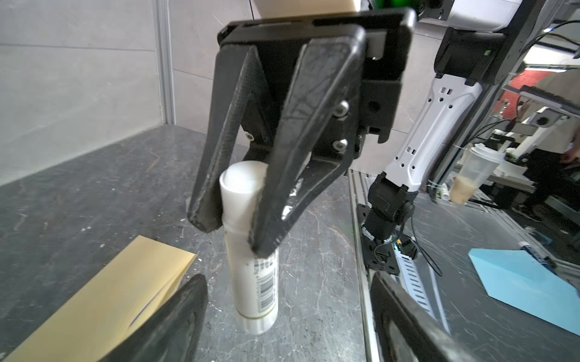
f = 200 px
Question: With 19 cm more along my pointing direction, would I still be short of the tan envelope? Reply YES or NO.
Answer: NO

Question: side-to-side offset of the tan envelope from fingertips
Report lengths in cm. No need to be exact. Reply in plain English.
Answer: It comes to 25 cm left.

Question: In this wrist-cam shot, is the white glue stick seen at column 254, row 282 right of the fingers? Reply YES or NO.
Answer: NO

